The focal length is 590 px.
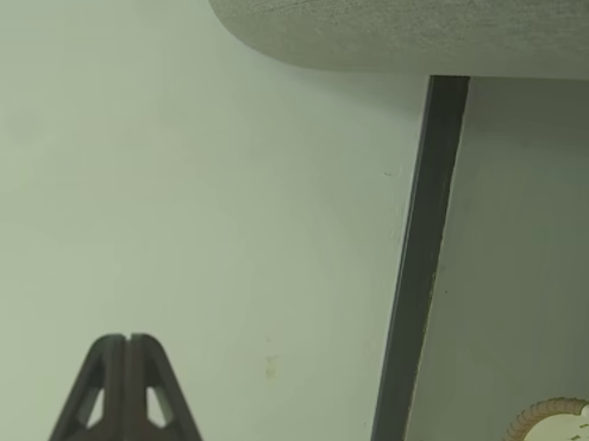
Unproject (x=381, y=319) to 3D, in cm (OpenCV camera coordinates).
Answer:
(10.9, 12.5, 77.4)

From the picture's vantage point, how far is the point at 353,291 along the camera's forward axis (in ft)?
2.45

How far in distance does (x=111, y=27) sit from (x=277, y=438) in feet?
1.76

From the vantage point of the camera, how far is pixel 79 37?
552 mm

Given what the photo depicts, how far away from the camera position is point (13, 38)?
52.8 centimetres

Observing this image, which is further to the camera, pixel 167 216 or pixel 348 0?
pixel 167 216

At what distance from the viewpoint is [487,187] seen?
701mm

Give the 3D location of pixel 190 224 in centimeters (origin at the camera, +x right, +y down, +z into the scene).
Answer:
(-11.1, 0.1, 64.5)

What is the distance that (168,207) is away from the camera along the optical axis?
63.0cm

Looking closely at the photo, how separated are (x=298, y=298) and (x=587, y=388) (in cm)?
30.1

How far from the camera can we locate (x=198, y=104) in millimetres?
614

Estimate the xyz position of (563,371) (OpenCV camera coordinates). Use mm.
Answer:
(255, 147, 610)

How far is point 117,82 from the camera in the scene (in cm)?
57.7

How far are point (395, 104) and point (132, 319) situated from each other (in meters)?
0.37

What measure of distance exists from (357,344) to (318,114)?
29.2 centimetres

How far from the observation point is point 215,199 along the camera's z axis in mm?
649

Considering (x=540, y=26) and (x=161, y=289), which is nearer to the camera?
(x=540, y=26)

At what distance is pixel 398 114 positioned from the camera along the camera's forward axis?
704 mm

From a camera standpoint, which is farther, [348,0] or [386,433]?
[386,433]

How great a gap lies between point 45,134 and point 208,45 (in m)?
0.18

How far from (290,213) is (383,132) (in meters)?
0.13

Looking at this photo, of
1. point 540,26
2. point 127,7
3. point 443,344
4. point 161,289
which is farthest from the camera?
point 443,344

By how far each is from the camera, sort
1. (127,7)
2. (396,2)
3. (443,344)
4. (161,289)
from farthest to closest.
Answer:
(443,344), (161,289), (127,7), (396,2)
